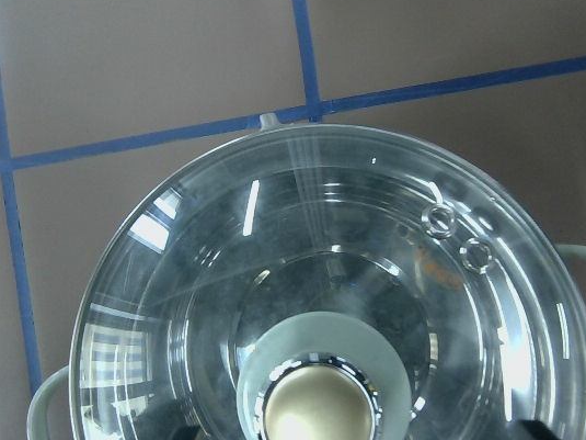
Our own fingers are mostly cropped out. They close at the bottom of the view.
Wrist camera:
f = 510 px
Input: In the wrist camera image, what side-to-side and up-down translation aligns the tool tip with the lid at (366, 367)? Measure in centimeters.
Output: 0.5 cm to the right, then 1.4 cm up
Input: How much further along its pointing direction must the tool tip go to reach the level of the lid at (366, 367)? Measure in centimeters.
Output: 2.2 cm
